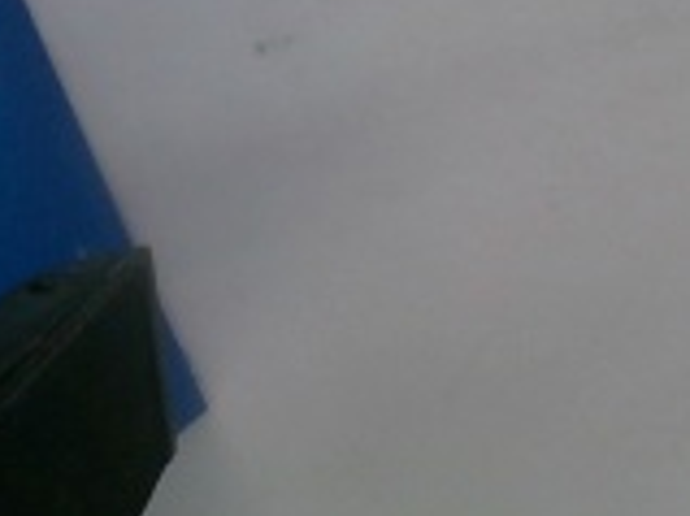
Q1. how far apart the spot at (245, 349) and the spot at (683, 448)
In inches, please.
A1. The straight-line distance between the spot at (245, 349) and the spot at (683, 448) is 5.0 in.

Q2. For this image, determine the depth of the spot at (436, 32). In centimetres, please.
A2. The spot at (436, 32) appears at a camera distance of 25.5 cm.

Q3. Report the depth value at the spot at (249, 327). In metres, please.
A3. Seen from the camera, the spot at (249, 327) lies at a depth of 0.270 m.

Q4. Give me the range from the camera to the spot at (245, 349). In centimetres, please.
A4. From the viewpoint of this photo, the spot at (245, 349) is 27.1 cm away.

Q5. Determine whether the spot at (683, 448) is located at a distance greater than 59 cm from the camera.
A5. no

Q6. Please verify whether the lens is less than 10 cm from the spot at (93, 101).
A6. no

